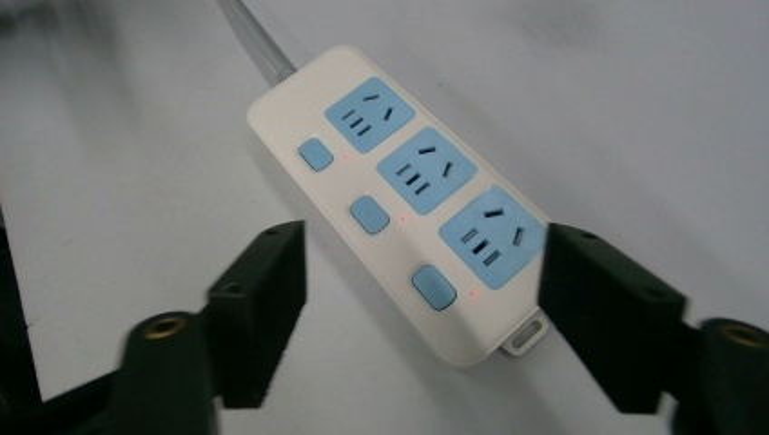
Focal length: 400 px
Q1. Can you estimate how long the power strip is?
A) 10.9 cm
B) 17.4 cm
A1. B

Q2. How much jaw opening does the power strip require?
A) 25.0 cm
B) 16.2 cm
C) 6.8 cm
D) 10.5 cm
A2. C

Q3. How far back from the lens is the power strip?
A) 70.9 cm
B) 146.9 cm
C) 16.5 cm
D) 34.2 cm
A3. C

